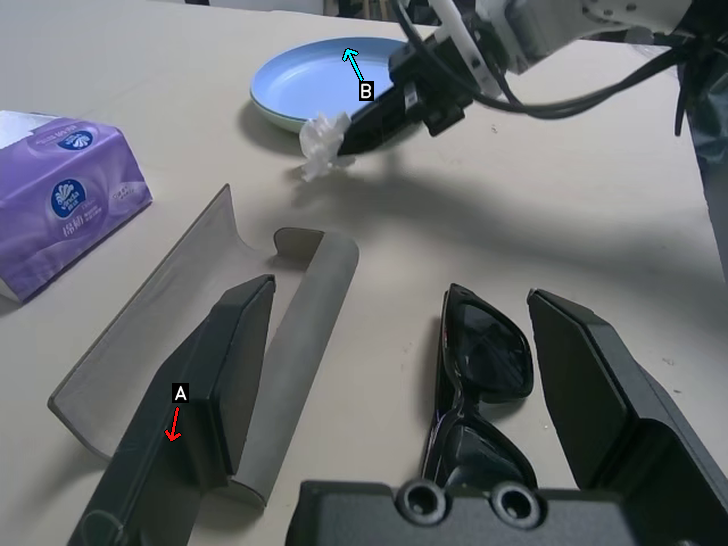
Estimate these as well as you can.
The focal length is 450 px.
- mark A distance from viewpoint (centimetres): 7
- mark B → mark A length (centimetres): 55
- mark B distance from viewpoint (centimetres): 53
